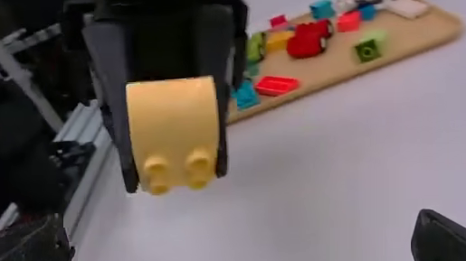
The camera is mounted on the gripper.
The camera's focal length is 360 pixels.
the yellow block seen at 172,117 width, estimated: 30 millimeters.
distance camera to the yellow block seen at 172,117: 122 millimeters.
